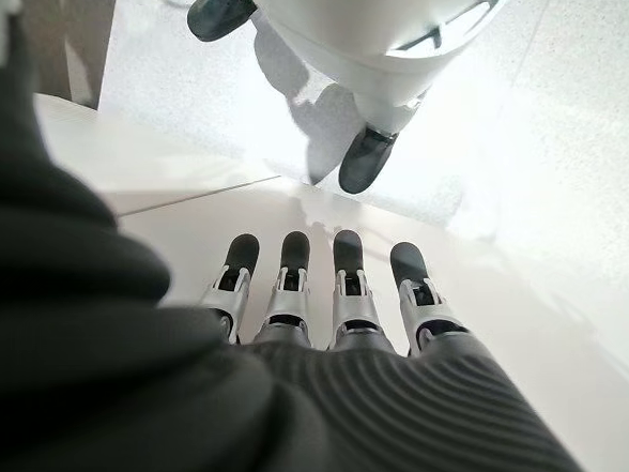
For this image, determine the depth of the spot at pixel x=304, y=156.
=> about 56.0 cm
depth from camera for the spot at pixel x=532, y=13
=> about 49.6 cm
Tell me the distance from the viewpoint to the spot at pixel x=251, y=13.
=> about 50.6 cm
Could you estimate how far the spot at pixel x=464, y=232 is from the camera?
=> about 58.1 cm
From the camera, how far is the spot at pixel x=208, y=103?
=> about 55.1 cm
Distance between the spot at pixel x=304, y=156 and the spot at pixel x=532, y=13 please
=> about 37.9 cm
